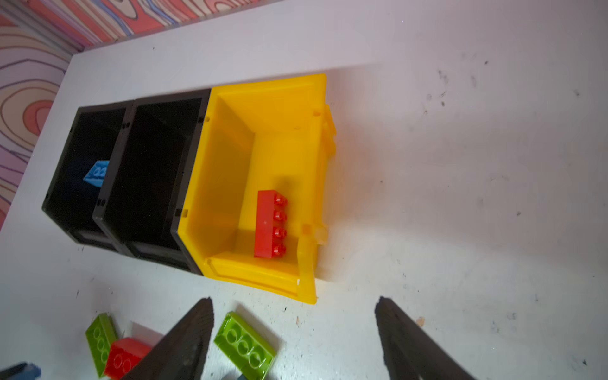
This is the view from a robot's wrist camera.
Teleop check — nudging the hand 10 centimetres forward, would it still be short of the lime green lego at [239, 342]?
no

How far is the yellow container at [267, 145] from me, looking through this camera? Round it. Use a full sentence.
In camera coordinates, the yellow container at [267, 145] has a depth of 27 centimetres.

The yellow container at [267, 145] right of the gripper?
no

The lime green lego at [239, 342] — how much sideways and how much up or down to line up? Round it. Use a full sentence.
For the TCP to aim directly at the lime green lego at [239, 342], the required in-plane correction is 5 centimetres to the left and 14 centimetres down.

